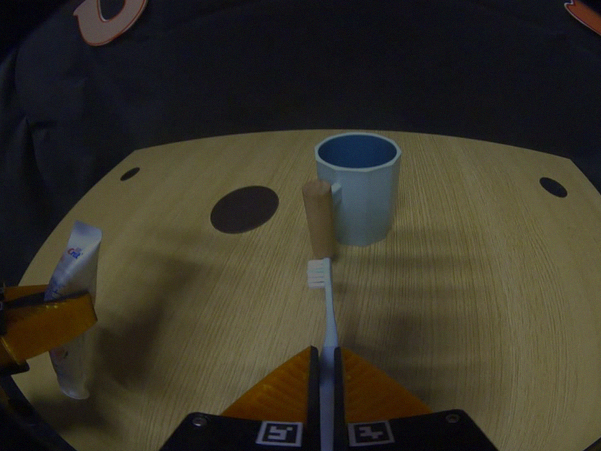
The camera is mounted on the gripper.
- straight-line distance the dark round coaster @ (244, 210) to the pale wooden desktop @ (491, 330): 32.1 cm
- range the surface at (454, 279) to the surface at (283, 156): 32.8 cm
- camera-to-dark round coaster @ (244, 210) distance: 34.0 cm
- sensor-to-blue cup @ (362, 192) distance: 21.2 cm
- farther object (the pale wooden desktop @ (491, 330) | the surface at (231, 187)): the surface at (231, 187)
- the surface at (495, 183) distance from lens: 30.4 cm
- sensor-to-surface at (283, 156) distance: 42.2 cm
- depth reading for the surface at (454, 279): 21.7 cm
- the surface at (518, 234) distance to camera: 23.7 cm
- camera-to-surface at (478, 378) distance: 14.1 cm
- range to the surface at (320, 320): 21.3 cm
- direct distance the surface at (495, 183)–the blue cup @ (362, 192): 25.3 cm
